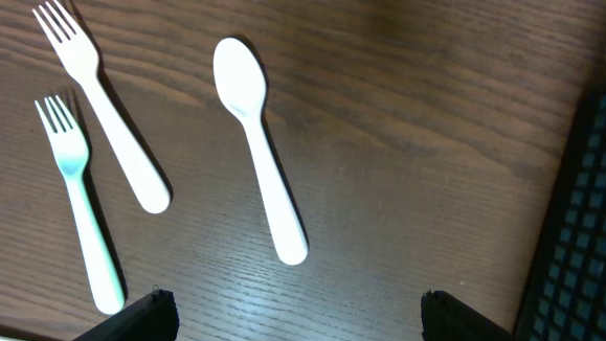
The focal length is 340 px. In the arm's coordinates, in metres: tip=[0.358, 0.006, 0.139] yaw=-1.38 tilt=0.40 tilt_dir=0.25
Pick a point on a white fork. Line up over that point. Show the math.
White fork: pixel (70, 42)
Spot straight below the gripper: (299, 225)
Gap right in the image ≈ -0.163 m
Gap up in the image ≈ 0.128 m
Image right, in the arm's axes = (cos(yaw), sin(yaw)) = (cos(-1.38), sin(-1.38)) = (0.190, -0.982)
Image up, in the arm's axes = (-sin(yaw), cos(yaw)) = (0.982, 0.190)
Move = gap right × image right + gap up × image up = -0.163 × (0.190, -0.982) + 0.128 × (0.982, 0.190) = (0.095, 0.184) m
New position = tip + move = (0.358, 0.006) + (0.095, 0.184) = (0.453, 0.190) m
Distance to move = √(0.095² + 0.184²) = 0.207 m
Already lined up (within 0.02 m)? 0.207 ≥ 0.02, so no
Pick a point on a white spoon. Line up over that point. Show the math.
White spoon: pixel (238, 73)
Spot straight below the gripper: (299, 225)
Gap right in the image ≈ -0.043 m
Gap up in the image ≈ 0.104 m
Image right, in the arm's axes = (cos(yaw), sin(yaw)) = (cos(-1.38), sin(-1.38)) = (0.190, -0.982)
Image up, in the arm's axes = (-sin(yaw), cos(yaw)) = (0.982, 0.190)
Move = gap right × image right + gap up × image up = -0.043 × (0.190, -0.982) + 0.104 × (0.982, 0.190) = (0.094, 0.062) m
New position = tip + move = (0.358, 0.006) + (0.094, 0.062) = (0.452, 0.068) m
Distance to move = √(0.094² + 0.062²) = 0.113 m
Already lined up (within 0.02 m)? 0.113 ≥ 0.02, so no
